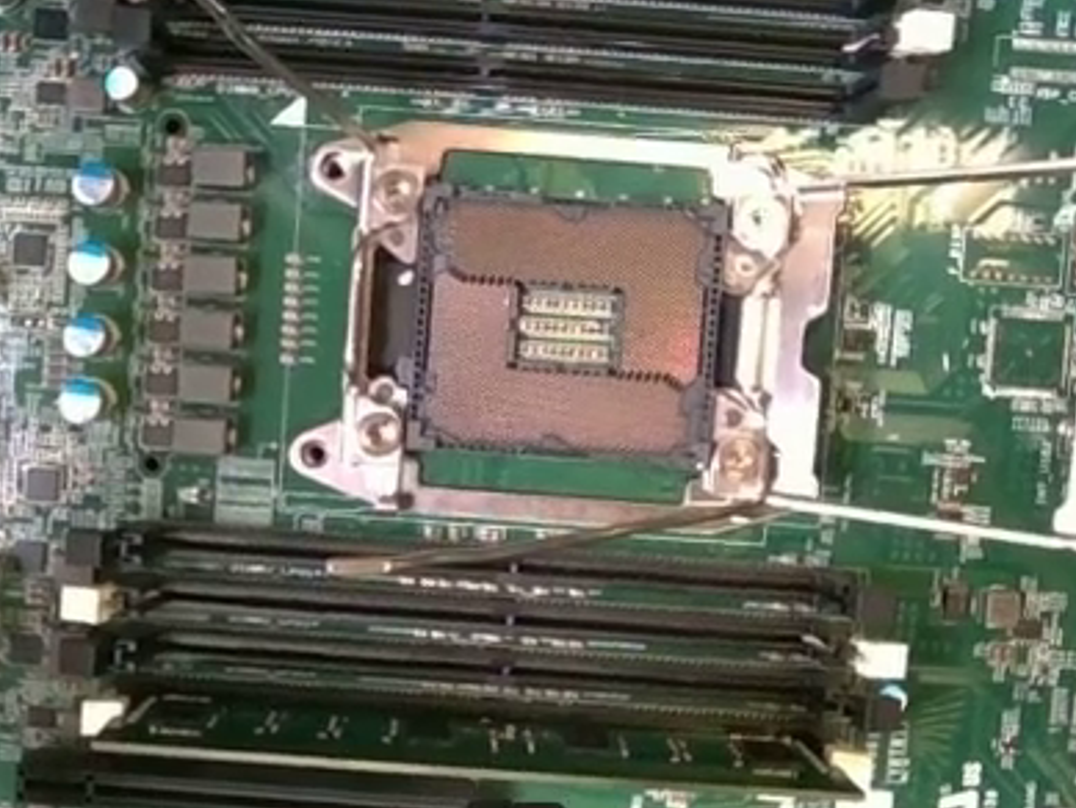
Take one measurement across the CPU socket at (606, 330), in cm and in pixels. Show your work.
Physical span ~ 8.6 cm
Endpoints: (353, 312), (803, 344)
Apparent span = sqrt((803 - 353)**2 + (344 - 312)**2) = 451 px
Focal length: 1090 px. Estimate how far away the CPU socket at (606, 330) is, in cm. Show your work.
Distance = focal length * physical span / apparent span = 1090 * 8.6 / 451 = 20.8 cm
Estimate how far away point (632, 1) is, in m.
0.21
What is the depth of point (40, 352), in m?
0.22
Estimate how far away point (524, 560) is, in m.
0.21
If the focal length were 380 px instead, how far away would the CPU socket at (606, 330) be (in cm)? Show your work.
Distance = focal length * physical span / apparent span = 380 * 8.6 / 451 = 7.2 cm
